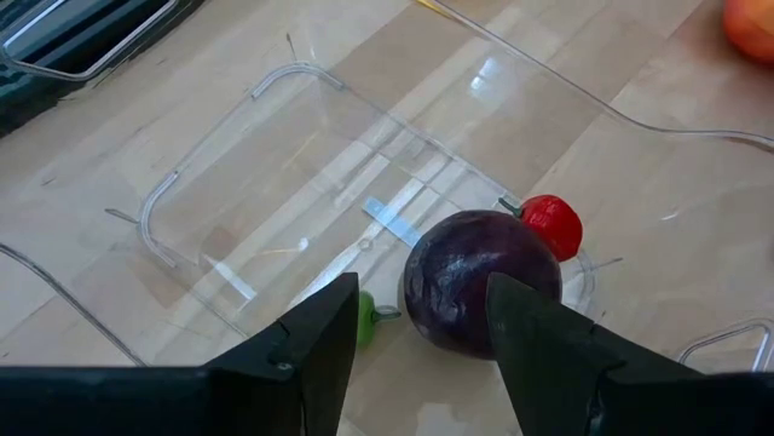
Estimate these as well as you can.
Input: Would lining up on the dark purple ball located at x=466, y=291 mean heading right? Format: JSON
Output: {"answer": true}
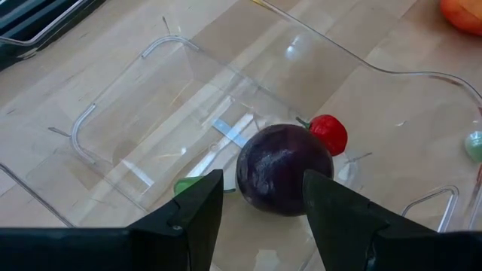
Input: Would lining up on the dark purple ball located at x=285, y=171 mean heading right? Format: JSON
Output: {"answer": true}
